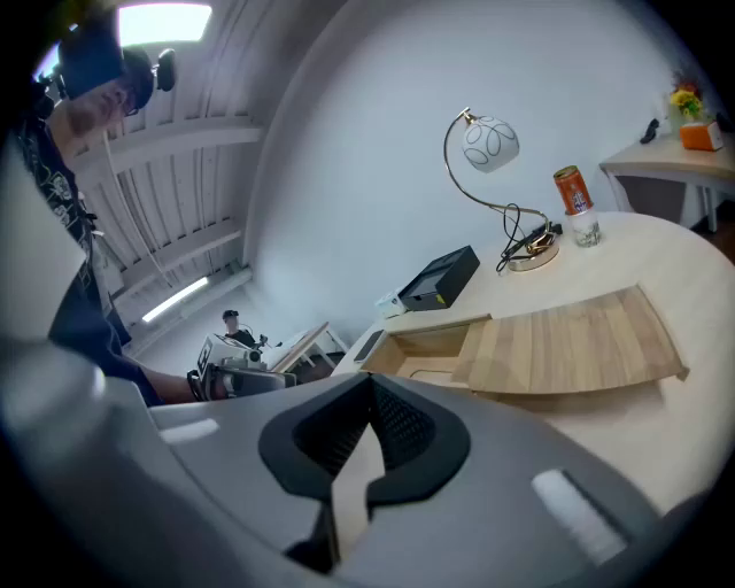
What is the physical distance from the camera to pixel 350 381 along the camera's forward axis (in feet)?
0.29

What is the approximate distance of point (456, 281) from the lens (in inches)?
20.63

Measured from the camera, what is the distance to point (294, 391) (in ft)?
0.25

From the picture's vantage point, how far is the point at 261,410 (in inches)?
2.20

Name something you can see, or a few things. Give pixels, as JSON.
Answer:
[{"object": "orange can", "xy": [569, 187]}]

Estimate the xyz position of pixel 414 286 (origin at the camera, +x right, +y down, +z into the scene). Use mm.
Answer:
(188, -21, 711)

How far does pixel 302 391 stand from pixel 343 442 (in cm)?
3.8

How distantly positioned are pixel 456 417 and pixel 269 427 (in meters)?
0.07

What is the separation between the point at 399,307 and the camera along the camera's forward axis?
693 millimetres

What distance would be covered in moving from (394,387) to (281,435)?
5.9 cm

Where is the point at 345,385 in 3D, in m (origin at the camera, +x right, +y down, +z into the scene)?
(-0.013, 0.050, 0.086)

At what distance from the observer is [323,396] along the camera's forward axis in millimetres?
72

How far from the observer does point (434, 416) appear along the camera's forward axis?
0.06 meters

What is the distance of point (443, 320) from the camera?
450mm
